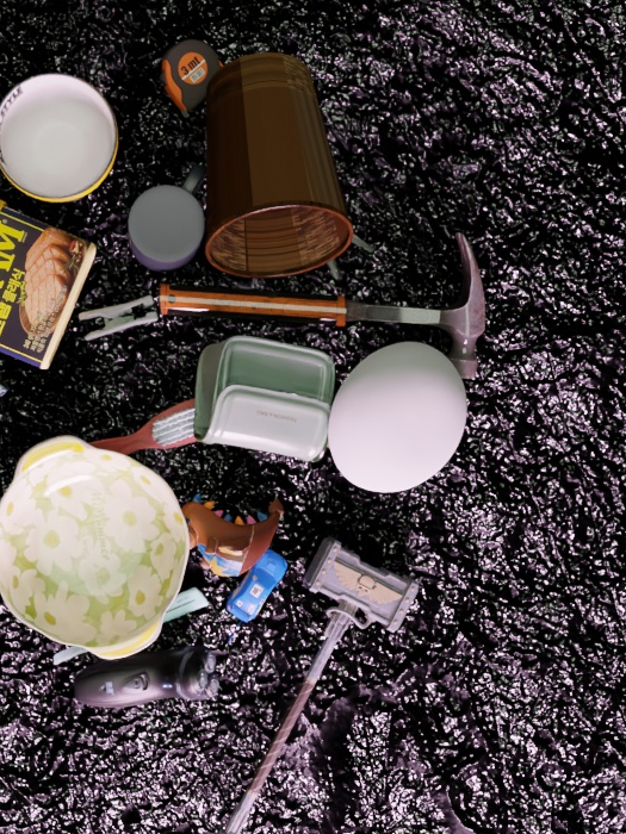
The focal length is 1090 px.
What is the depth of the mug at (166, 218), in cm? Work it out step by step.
Edges: (203, 166), (148, 269)
True size across the view ≈ 11.0 cm
Size in the image = √((203 - 148)² + (269 - 166)²) = 117 px
Distance from the camera = focal length × true size / size in the image = 1090 × 11.0 / 117 = 102.5 cm
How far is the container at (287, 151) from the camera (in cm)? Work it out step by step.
Edges: (278, 53), (278, 277)
True size across the view ≈ 20.6 cm
Size in the image = 277 - 53 = 224 px
Distance from the camera = focal length × true size / size in the image = 1090 × 20.6 / 224 = 100.2 cm
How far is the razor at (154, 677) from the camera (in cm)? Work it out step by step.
Edges: (73, 685), (217, 672)
True size across the view ≈ 14.0 cm
Size in the image = √((217 - 73)² + (685 - 672)²) = 145 px
Distance from the camera = focal length × true size / size in the image = 1090 × 14.0 / 145 = 105.2 cm
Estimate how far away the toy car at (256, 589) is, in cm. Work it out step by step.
Edges: (279, 553), (235, 617)
True size across the view ≈ 7.5 cm
Size in the image = √((279 - 235)² + (617 - 553)²) = 78 px
Distance from the camera = focal length × true size / size in the image = 1090 × 7.5 / 78 = 104.8 cm
